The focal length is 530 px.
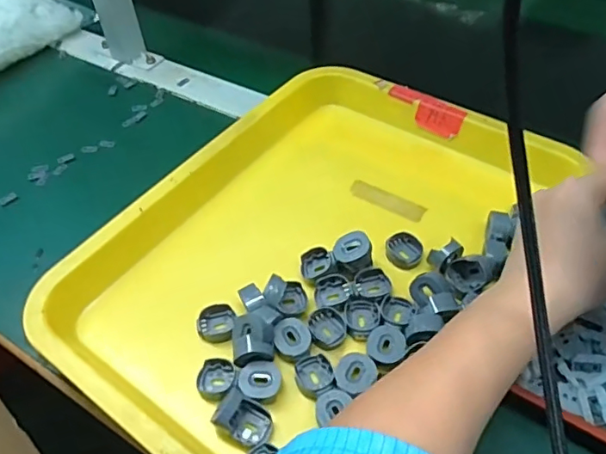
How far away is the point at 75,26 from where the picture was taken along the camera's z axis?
68.5 cm

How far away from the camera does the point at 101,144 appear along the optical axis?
540mm

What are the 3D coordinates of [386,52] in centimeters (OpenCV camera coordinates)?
(15.7, -32.6, 100.3)

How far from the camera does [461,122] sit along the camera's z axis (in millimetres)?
495

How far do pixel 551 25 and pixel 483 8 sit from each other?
107 mm

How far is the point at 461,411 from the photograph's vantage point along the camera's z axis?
0.256m

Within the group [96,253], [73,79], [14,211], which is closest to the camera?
[96,253]

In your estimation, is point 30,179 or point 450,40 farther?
point 450,40

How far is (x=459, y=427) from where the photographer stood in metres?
0.254

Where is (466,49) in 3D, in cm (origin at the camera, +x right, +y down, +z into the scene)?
(28.6, -31.0, 93.6)

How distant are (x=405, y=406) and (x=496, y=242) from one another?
0.640 ft

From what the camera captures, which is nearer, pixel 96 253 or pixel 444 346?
pixel 444 346

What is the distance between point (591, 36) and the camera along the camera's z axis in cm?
81.7

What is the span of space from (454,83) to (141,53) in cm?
58.9

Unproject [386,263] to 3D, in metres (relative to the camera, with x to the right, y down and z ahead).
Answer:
(0.066, 0.029, 0.427)

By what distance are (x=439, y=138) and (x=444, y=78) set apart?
1.746 feet

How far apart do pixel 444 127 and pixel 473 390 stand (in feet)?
0.989

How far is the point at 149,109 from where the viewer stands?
1.885 ft

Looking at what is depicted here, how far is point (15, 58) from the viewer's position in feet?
2.067

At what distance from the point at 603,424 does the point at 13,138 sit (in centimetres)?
57.8

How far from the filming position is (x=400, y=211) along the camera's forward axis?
0.455m

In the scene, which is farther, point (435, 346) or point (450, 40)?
point (450, 40)

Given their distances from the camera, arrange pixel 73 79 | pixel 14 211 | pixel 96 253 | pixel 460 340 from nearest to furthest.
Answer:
pixel 460 340 → pixel 96 253 → pixel 14 211 → pixel 73 79
